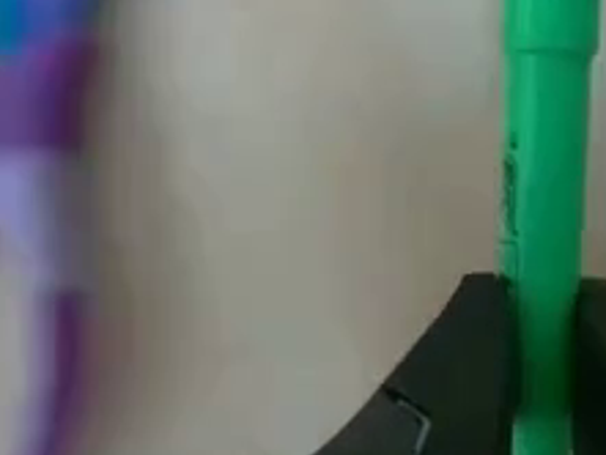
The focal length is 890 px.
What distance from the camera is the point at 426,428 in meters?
0.069

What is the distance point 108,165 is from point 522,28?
0.204 feet

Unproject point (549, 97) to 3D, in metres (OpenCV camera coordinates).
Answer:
(0.027, -0.014, 0.095)

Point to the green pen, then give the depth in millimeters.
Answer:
[552,20], 94 millimeters

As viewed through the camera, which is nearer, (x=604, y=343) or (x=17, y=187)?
(x=604, y=343)

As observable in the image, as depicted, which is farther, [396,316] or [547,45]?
[396,316]

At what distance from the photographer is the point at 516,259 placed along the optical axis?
0.325 ft

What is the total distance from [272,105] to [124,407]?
0.047 m

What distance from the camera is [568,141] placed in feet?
0.313

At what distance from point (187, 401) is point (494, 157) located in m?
0.055

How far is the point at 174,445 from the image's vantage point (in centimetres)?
13.1

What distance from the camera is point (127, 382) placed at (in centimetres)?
13.1

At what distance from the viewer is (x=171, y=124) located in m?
0.127

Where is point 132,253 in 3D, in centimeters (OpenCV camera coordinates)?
(-2.3, 0.3, 13.0)

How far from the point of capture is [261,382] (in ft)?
0.420

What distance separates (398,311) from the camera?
0.124 m
